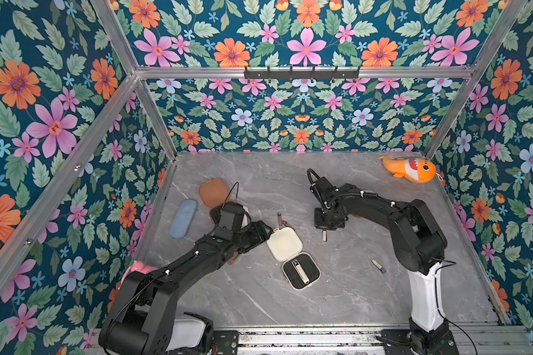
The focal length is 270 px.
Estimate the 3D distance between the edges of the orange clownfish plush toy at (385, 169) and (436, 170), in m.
0.191
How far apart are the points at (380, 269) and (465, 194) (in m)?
0.469
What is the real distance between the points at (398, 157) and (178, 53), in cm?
97.4
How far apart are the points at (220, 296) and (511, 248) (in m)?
0.917
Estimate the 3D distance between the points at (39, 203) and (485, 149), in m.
1.283
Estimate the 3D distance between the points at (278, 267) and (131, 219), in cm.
56.0
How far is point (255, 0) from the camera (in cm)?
78.7
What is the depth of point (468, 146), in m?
1.012
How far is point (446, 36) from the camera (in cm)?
86.8
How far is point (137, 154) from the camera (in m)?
1.024
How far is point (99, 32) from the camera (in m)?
0.806
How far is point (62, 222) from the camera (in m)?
0.686
